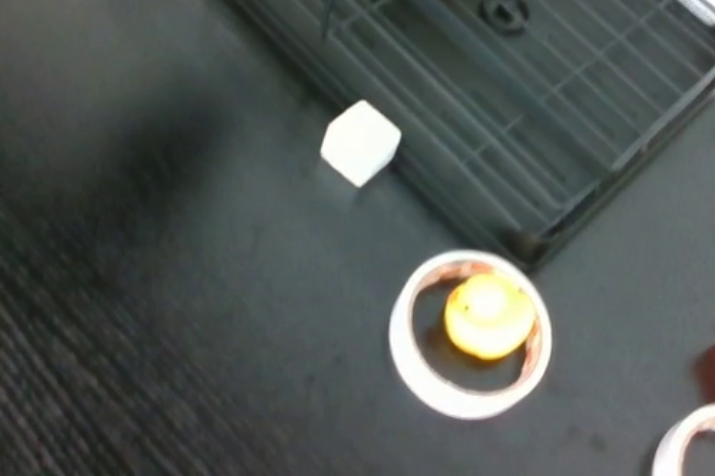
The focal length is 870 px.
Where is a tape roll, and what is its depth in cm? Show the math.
Pixel: (460, 403)
Endpoints: (422, 264), (515, 403)
Apparent span = √((515 - 422)² + (403 - 264)²) = 167 px
True span ≈ 9.3 cm
Distance from the camera = focal length × true span / apparent span = 870 × 9.3 / 167 = 48.4 cm
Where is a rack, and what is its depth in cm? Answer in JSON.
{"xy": [533, 70], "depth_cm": 63.0}
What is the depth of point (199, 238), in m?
0.492
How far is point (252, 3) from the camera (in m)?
0.587
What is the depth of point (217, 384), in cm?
45.2
